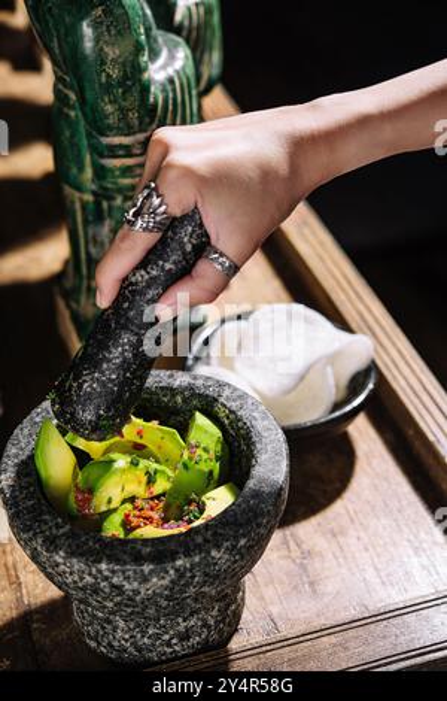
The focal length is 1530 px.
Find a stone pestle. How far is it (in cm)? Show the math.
Position in the image: (122, 337)
Edge pixels: (75, 430), (194, 209)
Apparent span = √((194 − 75)² + (430 − 209)²) = 251 px
True span ≈ 12.8 cm
Depth = focal length × true span / apparent span = 1530 × 12.8 / 251 = 78.0 cm
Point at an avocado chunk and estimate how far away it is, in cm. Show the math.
Position in the image: (209, 512)
Edge pixels: (130, 537), (239, 492)
Apparent span = √((239 − 130)² + (537 − 492)²) = 118 px
True span ≈ 6.0 cm
Depth = focal length × true span / apparent span = 1530 × 6.0 / 118 = 77.8 cm
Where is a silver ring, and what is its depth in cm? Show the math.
Position in the image: (148, 212)
Edge pixels: (146, 233), (151, 181)
Apparent span = √((151 − 146)² + (233 − 181)²) = 52 px
True span ≈ 2.6 cm
Depth = focal length × true span / apparent span = 1530 × 2.6 / 52 = 76.5 cm
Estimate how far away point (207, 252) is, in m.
0.774
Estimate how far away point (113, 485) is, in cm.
76.9
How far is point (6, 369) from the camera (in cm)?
101.0
